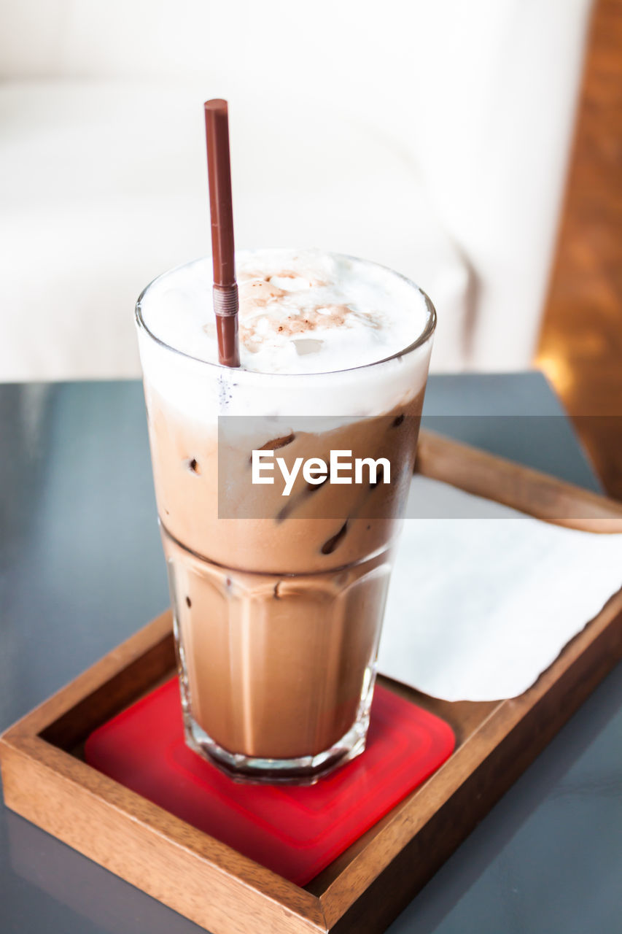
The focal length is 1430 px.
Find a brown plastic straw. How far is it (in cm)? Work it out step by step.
Pixel: (222, 230)
Endpoints: (216, 99), (230, 364)
Apparent size = sqrt((230 - 216)^2 + (364 - 99)^2) = 265 px
True size ≈ 7.1 cm
Depth = focal length * true size / apparent size = 1430 * 7.1 / 265 = 38.3 cm
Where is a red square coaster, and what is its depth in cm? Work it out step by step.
Pixel: (265, 807)
Endpoints: (88, 762), (426, 776)
Apparent size = sqrt((426 - 88)^2 + (776 - 762)^2) = 338 px
True size ≈ 11.4 cm
Depth = focal length * true size / apparent size = 1430 * 11.4 / 338 = 48.2 cm
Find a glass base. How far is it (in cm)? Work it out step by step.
Pixel: (275, 766)
Endpoints: (186, 741), (358, 754)
Apparent size = sqrt((358 - 186)^2 + (754 - 741)^2) = 172 px
True size ≈ 6.0 cm
Depth = focal length * true size / apparent size = 1430 * 6.0 / 172 = 49.9 cm
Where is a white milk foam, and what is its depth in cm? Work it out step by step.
Pixel: (286, 336)
Endpoints: (140, 339), (429, 342)
Apparent size = sqrt((429 - 140)^2 + (342 - 339)^2) = 289 px
True size ≈ 8.4 cm
Depth = focal length * true size / apparent size = 1430 * 8.4 / 289 = 41.6 cm
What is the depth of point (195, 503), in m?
0.44
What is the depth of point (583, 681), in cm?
52.0
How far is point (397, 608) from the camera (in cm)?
55.7
